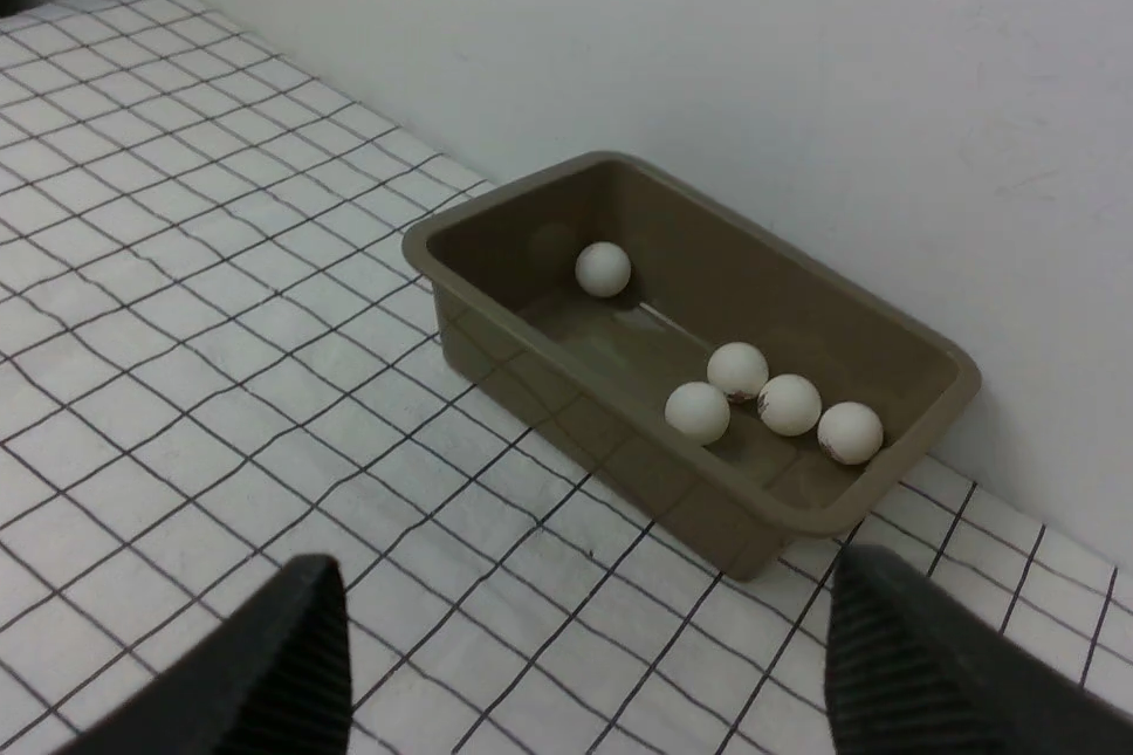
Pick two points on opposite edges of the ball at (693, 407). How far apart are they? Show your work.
Physical size ≈ 4.0 cm
Endpoints: (672, 394), (726, 428)
Size in pixels = √((726 − 672)² + (428 − 394)²) = 64 px
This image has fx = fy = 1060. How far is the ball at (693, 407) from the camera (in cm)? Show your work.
Depth = focal length × physical size ÷ size in pixels = 1060 × 4.0 ÷ 64 = 66.2 cm
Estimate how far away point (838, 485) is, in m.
0.672
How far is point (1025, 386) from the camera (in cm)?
65.7
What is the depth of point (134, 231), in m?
0.702
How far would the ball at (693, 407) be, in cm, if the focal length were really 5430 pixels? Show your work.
Depth = focal length × physical size ÷ size in pixels = 5430 × 4.0 ÷ 64 = 339.4 cm
